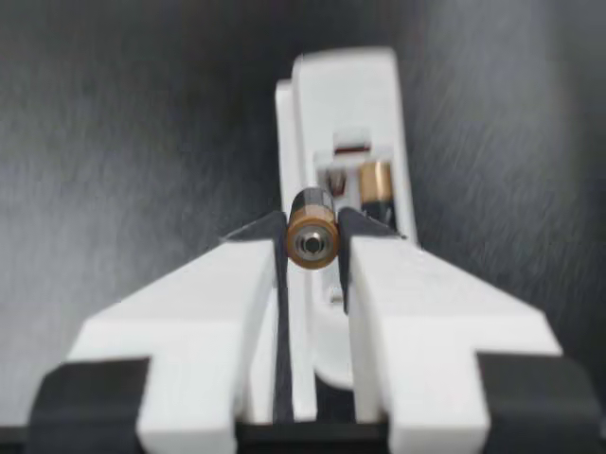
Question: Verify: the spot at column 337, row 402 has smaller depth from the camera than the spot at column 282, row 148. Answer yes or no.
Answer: Yes.

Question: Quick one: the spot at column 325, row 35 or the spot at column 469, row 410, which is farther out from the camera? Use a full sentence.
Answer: Between the spot at column 325, row 35 and the spot at column 469, row 410, the one that lies farther from the camera is the spot at column 325, row 35.

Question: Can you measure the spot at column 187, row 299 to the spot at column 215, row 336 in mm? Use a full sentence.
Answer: The Euclidean distance from the spot at column 187, row 299 to the spot at column 215, row 336 measures 11 mm.

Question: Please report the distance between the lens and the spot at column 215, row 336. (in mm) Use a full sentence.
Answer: Looking through the camera, the spot at column 215, row 336 is about 65 mm away.

